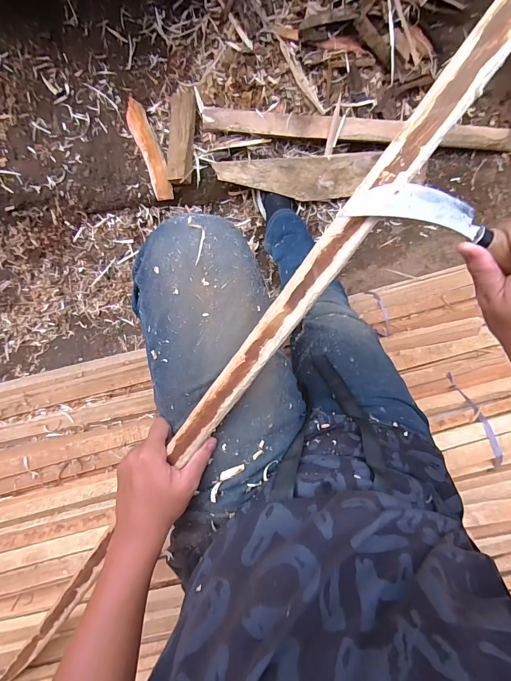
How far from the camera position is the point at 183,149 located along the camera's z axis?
87.6 centimetres

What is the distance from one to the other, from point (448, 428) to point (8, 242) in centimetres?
122.6

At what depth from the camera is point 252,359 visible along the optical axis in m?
0.31

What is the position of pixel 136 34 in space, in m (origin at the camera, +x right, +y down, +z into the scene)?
(-0.302, -0.779, 0.862)

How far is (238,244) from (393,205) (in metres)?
0.14

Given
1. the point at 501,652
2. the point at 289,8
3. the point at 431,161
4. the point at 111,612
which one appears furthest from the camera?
the point at 431,161

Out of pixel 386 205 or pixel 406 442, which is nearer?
pixel 386 205

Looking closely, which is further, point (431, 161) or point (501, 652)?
point (431, 161)

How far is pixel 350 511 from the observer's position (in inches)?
11.57

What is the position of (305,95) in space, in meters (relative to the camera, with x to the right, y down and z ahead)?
(0.133, -0.655, 0.906)

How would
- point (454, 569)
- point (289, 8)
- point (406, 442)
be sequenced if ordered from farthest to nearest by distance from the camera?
point (289, 8)
point (406, 442)
point (454, 569)

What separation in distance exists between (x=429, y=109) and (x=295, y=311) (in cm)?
16.8

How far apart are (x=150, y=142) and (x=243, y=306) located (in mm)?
792

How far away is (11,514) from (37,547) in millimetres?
90

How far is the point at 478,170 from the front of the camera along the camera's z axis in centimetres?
104.1

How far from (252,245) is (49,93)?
65.1 centimetres

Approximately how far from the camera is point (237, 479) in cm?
37.6

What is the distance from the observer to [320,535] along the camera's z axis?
27.9 cm

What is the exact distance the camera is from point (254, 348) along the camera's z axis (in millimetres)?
309

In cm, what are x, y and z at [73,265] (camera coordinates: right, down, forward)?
(-55.5, -22.8, 103.5)

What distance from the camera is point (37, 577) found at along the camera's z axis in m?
0.58

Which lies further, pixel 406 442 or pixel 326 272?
pixel 406 442

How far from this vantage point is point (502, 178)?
1023mm
